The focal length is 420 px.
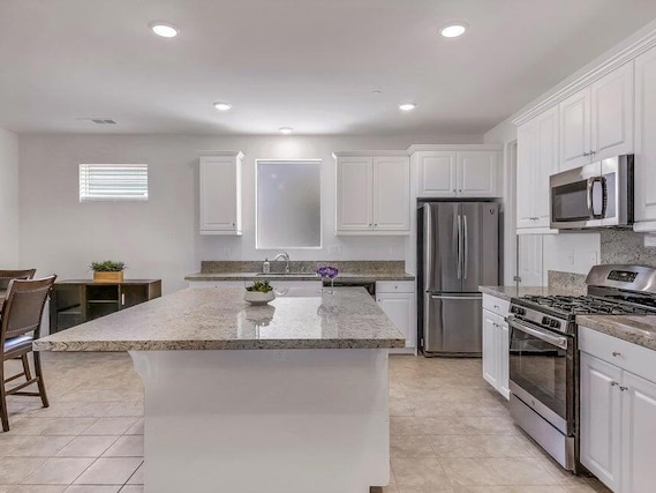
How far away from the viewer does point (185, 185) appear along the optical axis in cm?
522

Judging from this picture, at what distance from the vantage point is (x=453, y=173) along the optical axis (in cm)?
471

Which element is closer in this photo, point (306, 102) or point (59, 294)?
point (306, 102)

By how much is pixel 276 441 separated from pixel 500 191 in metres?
3.79

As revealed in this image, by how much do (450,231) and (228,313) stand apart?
3.00 m

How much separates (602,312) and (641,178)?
2.40ft

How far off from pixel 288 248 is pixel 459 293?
2123mm

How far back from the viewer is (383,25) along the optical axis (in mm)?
2570

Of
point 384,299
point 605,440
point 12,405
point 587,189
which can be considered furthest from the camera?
point 384,299

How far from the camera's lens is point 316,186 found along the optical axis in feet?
17.5

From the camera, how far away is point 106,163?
521 centimetres

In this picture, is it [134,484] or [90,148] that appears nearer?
[134,484]

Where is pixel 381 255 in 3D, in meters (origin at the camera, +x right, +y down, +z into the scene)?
(0.67, 0.12, 5.26)

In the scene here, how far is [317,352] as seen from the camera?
193 centimetres

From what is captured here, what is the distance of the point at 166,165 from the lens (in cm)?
523

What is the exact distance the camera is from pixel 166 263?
17.2ft

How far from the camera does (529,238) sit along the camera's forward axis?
406 cm

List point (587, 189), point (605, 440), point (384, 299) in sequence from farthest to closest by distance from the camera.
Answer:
point (384, 299), point (587, 189), point (605, 440)

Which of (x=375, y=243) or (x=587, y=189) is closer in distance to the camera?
(x=587, y=189)

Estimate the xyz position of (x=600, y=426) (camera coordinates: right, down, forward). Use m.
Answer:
(1.34, 0.88, 2.06)

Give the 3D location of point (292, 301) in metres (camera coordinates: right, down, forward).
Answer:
(-0.23, 0.35, 2.65)

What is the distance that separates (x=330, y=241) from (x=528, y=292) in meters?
2.60

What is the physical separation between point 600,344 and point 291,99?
3.09 meters
